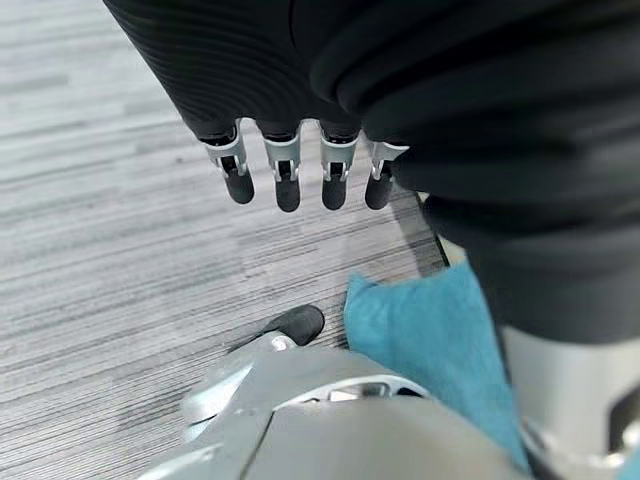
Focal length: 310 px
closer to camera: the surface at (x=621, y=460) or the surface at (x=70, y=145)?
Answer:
The surface at (x=621, y=460).
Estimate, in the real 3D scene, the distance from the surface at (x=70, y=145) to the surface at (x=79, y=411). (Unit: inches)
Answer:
19.3 inches.
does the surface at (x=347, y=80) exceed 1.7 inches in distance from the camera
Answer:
Yes.
